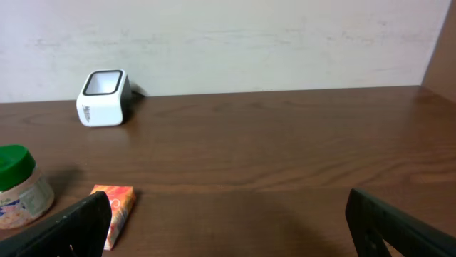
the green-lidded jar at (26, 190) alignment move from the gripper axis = left 231 millimeters; down 104 millimeters
